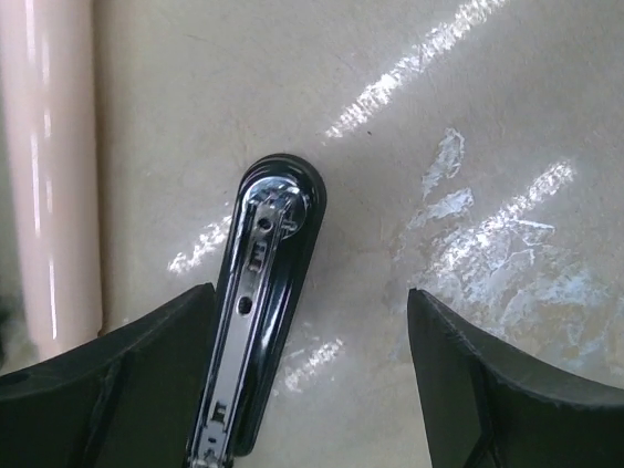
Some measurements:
**Question:** Guess how far the spot at (x=366, y=147) is from the lens. Reply in plain English.
**Answer:** About 7.8 in.

**Question:** Guess how far the spot at (x=239, y=436) is from the lens. Reply in plain English.
**Answer:** About 8.4 in.

**Question:** Guess how far the spot at (x=578, y=154) is from the lens. Reply in plain English.
**Answer:** About 7.4 in.

**Question:** Guess how far the spot at (x=92, y=323) is from the lens. Reply in plain English.
**Answer:** About 8.3 in.

**Question:** Guess how far the spot at (x=9, y=230) is from the lens. Reply in plain English.
**Answer:** About 8.9 in.

**Question:** Guess how far the spot at (x=229, y=208) is from the lens. Reply in plain English.
**Answer:** About 8.3 in.

**Question:** From this vantage point, how far off is the spot at (x=95, y=357)? Reply in plain English.
**Answer:** It's roughly 3.3 in from the lens.

